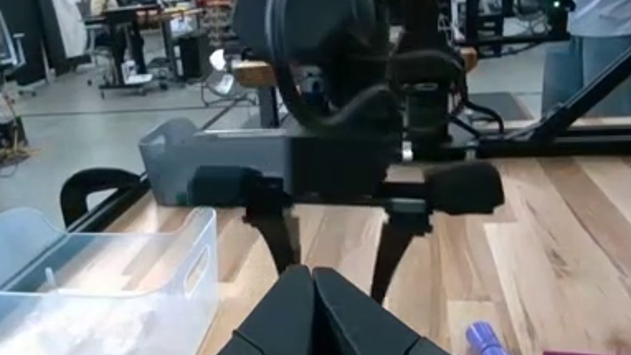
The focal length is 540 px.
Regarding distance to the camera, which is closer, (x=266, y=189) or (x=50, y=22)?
(x=266, y=189)

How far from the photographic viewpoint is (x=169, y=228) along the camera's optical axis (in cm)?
58.8

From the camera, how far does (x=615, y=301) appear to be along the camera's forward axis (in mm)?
419

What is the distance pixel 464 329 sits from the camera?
39.3 centimetres

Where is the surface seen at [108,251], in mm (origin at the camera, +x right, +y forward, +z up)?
(-215, 535, -77)

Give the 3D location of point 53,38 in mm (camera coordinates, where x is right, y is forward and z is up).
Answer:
(-2308, 4570, 1223)

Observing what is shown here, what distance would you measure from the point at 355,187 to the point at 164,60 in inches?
201.40

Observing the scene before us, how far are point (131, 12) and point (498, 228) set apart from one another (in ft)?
15.490

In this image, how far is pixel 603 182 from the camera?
2.104ft

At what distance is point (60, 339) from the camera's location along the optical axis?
329 mm

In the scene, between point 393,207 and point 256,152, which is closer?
point 393,207

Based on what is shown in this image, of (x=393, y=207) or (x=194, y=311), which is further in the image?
(x=194, y=311)

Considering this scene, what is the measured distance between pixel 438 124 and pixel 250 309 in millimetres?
411

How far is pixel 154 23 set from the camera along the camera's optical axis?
15.698 ft

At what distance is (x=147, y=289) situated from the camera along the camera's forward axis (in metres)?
0.465

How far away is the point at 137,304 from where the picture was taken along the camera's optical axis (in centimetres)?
32.1

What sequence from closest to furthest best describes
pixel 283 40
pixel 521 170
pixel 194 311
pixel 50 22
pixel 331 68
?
pixel 283 40
pixel 331 68
pixel 194 311
pixel 521 170
pixel 50 22

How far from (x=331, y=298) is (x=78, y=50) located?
5314 mm

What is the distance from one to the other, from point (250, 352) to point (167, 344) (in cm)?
29.7

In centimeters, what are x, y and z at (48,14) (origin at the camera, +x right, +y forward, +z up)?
(-233.3, 453.7, 143.1)

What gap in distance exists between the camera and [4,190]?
3.047 metres

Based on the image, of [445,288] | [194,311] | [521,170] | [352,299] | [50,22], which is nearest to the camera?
[352,299]

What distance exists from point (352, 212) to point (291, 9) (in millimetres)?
365
